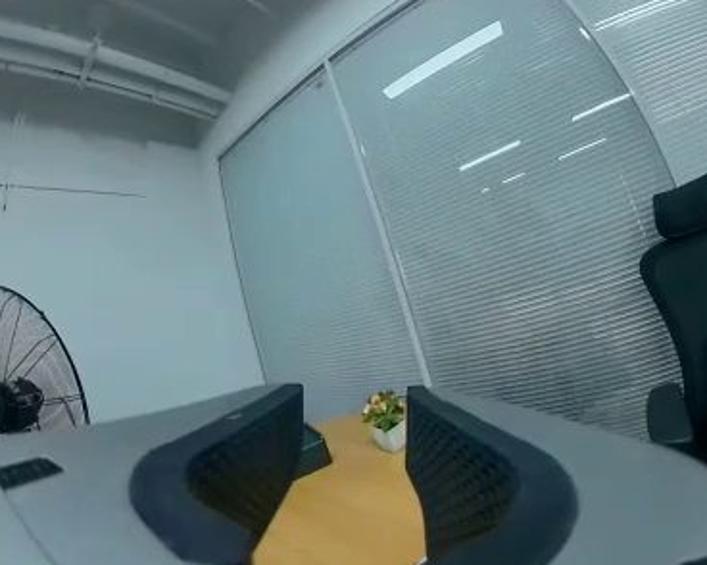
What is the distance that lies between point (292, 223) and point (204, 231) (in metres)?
0.883

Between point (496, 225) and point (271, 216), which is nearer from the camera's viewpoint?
point (496, 225)

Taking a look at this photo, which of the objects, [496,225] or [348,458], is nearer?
[348,458]

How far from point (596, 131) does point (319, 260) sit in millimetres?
1329

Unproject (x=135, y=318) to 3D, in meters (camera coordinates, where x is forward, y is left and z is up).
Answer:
(1.486, 1.269, -0.240)

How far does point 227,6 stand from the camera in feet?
5.580

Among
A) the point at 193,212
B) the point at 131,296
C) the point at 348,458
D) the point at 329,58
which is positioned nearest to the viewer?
the point at 348,458

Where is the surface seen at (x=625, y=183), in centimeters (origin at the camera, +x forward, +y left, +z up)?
(71.8, -91.2, 30.0)

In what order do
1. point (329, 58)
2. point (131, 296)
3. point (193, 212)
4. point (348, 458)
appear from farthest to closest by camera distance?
point (193, 212), point (131, 296), point (329, 58), point (348, 458)

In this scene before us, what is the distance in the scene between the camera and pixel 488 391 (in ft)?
3.520

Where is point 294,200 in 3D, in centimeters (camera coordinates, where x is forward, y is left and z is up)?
(156.6, 33.2, 45.4)

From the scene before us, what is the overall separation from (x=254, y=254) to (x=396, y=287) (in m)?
1.017

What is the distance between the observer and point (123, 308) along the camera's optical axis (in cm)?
145.0

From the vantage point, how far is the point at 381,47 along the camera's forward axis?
1148 mm

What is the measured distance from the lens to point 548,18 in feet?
2.375

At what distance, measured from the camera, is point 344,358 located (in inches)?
57.91

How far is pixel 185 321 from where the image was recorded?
5.610ft

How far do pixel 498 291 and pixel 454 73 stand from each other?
907 millimetres

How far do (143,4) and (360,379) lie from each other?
110.56 inches

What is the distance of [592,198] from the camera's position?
79.0 centimetres

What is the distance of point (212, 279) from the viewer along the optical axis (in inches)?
76.50

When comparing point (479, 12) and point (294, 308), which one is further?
point (294, 308)

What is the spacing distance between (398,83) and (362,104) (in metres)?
0.210
